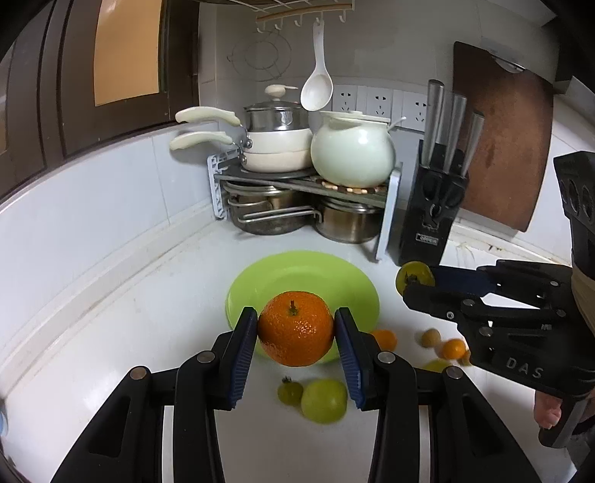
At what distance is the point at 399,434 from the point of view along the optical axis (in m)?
0.041

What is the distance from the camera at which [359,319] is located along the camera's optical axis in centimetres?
30.3

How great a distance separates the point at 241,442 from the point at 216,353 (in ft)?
0.619

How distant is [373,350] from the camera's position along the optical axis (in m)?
0.083

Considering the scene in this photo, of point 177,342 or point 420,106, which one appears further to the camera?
point 420,106

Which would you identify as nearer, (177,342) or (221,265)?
(177,342)

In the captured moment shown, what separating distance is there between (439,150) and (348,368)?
33.4 centimetres

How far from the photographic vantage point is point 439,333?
0.262 metres

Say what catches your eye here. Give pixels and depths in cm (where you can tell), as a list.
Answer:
- green fruit (324, 399): 18.2 cm
- pot rack (285, 183): 42.9 cm
- white jar (354, 153): 34.7 cm
- cutting board (501, 139)
- knife block (432, 208): 34.6 cm
- orange mandarin (295, 328): 10.2 cm

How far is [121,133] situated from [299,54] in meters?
0.425

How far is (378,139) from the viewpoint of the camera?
339mm

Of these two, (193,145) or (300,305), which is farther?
(193,145)

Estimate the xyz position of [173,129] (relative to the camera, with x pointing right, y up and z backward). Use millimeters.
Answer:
(-259, 239, -406)

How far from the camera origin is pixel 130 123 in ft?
1.174

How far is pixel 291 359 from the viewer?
0.337 feet

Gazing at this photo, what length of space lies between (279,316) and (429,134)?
31.7 centimetres

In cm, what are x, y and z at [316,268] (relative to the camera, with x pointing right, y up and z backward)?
(3.2, -4.7, -40.3)

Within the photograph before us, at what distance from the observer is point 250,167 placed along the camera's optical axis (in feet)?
1.542
